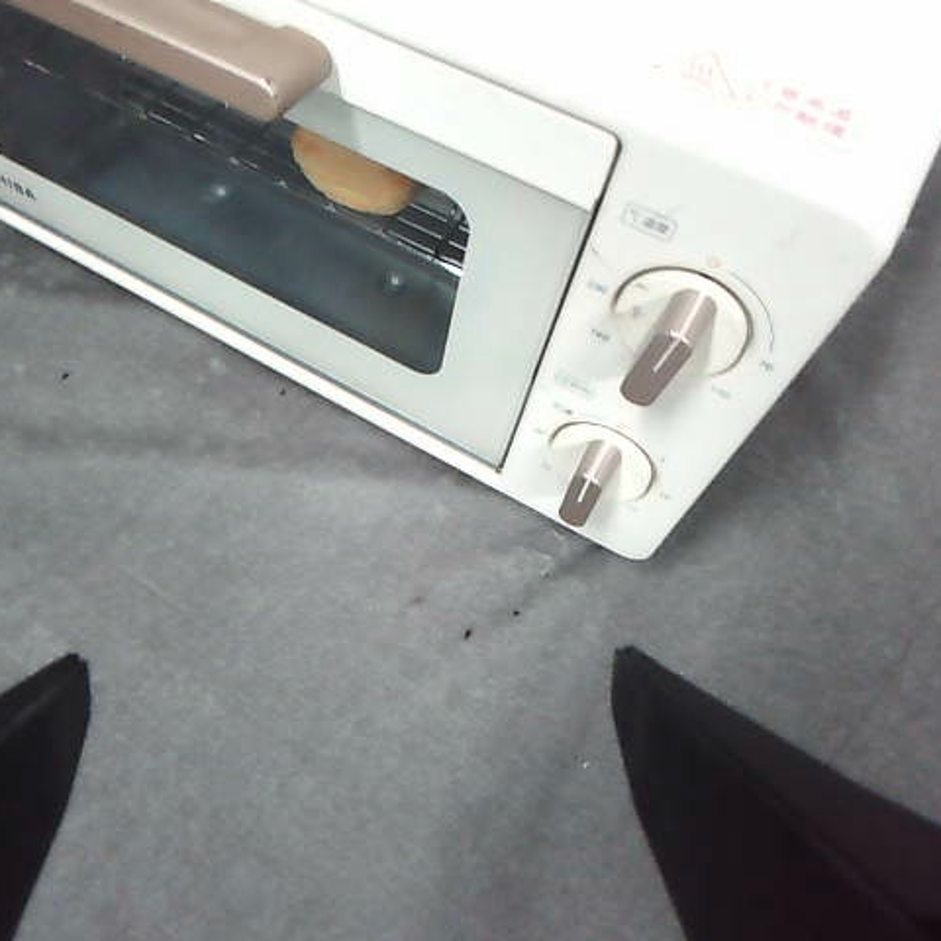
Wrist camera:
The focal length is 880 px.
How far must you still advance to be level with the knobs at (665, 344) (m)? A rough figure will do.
0.12 meters
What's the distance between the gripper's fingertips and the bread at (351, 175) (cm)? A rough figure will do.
22 centimeters
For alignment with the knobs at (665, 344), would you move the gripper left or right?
right
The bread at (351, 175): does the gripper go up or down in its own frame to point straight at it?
up
